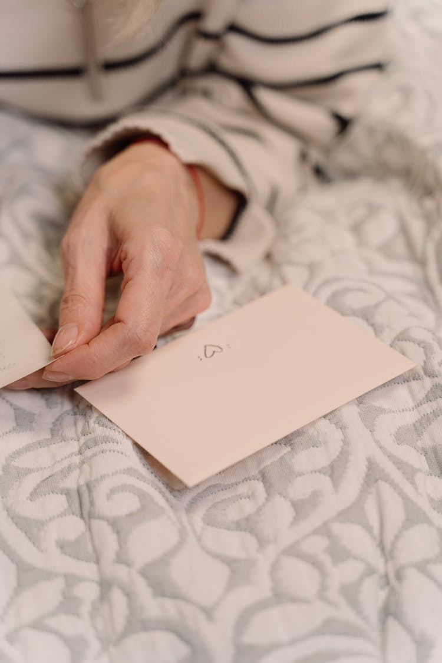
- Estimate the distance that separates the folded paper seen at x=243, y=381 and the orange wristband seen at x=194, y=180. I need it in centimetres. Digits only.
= 16.0
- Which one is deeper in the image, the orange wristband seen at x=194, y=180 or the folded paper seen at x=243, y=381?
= orange wristband
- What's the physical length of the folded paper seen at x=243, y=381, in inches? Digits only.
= 5.1
